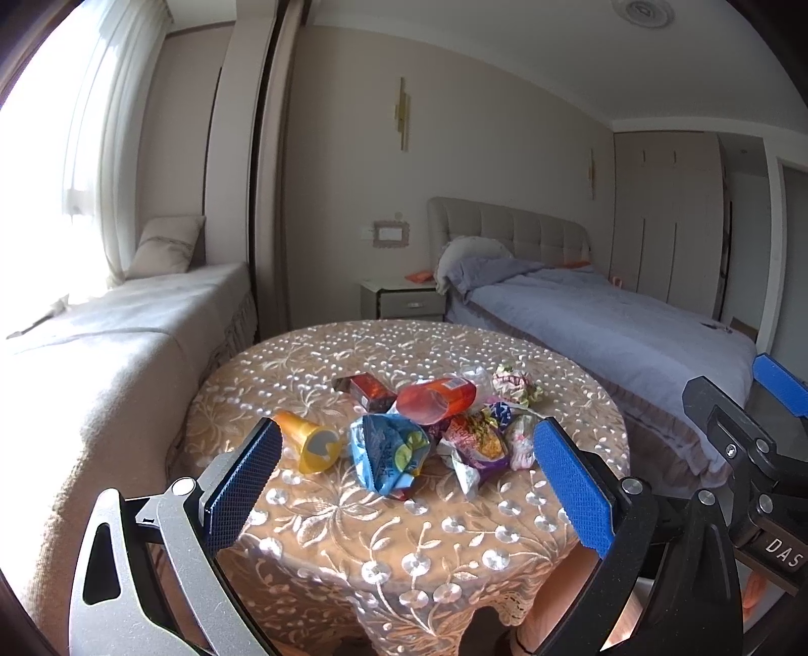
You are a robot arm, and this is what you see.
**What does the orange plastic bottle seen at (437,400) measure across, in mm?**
42 mm

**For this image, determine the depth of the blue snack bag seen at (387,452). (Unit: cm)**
28.6 cm

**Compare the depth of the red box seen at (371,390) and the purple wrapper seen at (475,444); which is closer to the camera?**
the purple wrapper

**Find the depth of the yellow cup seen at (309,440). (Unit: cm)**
30.1 cm

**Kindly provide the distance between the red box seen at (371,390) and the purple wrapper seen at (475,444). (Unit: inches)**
6.8 in

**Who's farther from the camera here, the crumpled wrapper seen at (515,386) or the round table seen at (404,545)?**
the crumpled wrapper

